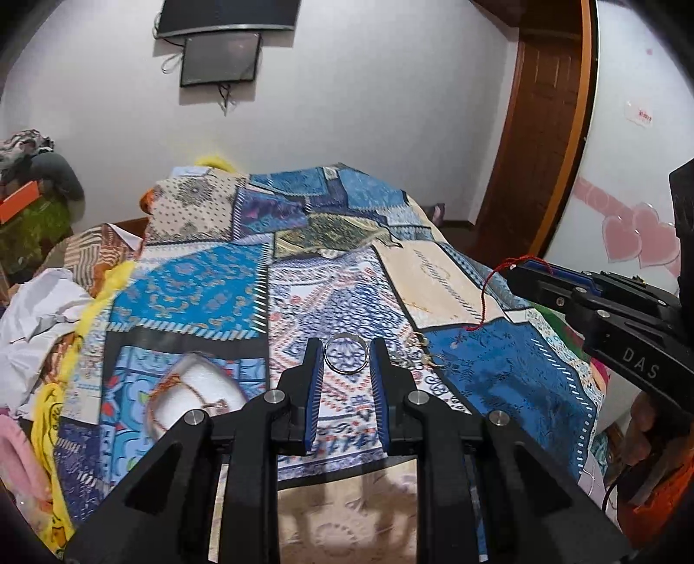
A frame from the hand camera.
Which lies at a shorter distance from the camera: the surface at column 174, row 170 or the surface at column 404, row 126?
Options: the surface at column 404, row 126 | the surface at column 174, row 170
the surface at column 174, row 170
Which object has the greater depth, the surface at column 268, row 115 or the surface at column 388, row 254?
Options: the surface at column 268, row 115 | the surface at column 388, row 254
the surface at column 268, row 115
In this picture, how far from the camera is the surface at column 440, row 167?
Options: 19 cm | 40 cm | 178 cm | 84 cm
178 cm
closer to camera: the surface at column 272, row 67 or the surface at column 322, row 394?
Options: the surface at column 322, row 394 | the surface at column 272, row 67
the surface at column 322, row 394
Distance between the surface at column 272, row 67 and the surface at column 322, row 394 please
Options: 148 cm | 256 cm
148 cm
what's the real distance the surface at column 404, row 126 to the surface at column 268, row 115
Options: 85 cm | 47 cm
85 cm
